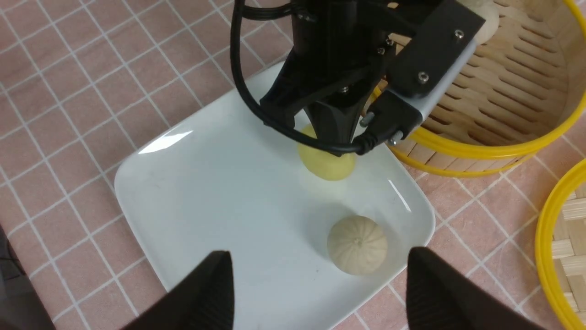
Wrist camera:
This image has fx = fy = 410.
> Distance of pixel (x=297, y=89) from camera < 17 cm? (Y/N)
N.
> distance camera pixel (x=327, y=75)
25.6 cm, roughly.
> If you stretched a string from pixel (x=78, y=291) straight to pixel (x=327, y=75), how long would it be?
Best guess: 31.4 cm.
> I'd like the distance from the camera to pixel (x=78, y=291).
It's about 39.2 cm away.
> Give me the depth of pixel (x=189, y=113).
Around 45.1 cm.
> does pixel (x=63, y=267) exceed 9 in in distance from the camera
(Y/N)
Y.
